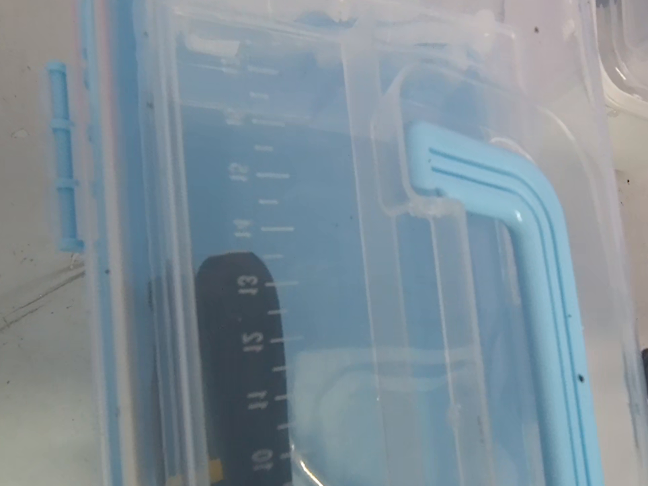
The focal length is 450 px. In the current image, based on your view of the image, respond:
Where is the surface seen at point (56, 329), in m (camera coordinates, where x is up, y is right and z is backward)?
(-0.033, -0.105, -0.187)

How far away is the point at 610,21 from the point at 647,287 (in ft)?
0.624

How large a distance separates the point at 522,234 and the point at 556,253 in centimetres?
1.2

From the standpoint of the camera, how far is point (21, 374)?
0.588 ft

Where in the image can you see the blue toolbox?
[285, 179]

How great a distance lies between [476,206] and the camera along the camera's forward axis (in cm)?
12.6

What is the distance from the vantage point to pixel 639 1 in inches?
9.44

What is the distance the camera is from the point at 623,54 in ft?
0.779

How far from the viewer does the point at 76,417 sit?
18.1 cm

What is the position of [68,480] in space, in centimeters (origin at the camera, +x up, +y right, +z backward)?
(-8.7, -9.8, -17.6)

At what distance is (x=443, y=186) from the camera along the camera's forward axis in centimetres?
12.6

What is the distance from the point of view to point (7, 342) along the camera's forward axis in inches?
7.09

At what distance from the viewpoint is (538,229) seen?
0.128 metres
